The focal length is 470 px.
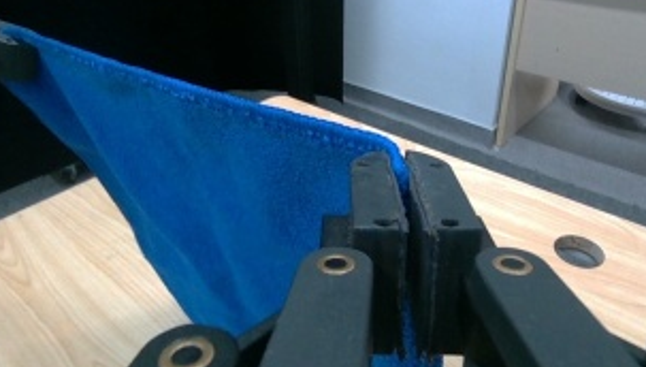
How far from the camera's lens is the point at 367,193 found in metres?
0.086

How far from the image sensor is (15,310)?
465mm

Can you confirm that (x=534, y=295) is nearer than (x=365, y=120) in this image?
Yes

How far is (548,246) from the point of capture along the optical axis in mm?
482

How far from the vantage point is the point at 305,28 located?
1760mm

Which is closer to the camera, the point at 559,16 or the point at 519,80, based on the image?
the point at 559,16

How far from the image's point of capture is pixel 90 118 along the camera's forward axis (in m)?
0.239

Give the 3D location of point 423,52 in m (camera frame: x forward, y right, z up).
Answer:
(1.766, 0.394, 0.513)

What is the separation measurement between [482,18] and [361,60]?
23.83 inches

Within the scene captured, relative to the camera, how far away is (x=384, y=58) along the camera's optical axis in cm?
190.6

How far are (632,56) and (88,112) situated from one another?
5.048 ft

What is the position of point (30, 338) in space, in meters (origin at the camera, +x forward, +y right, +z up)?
(0.436, -0.258, -0.137)

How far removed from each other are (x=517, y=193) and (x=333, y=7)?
1391mm

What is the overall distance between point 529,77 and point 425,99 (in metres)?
0.408

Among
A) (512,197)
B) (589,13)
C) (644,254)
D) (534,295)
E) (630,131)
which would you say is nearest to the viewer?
(534,295)

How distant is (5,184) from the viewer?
53.09 inches

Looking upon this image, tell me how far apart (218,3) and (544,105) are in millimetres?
1409

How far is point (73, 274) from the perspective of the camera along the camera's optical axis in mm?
499

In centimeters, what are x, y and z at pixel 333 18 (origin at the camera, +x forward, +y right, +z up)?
(177.3, 4.4, 64.4)

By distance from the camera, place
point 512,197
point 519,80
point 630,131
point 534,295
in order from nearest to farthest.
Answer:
point 534,295
point 512,197
point 519,80
point 630,131

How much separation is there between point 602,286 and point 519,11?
1.286 meters

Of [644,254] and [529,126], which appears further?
[529,126]

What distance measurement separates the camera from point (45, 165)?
55.50 inches
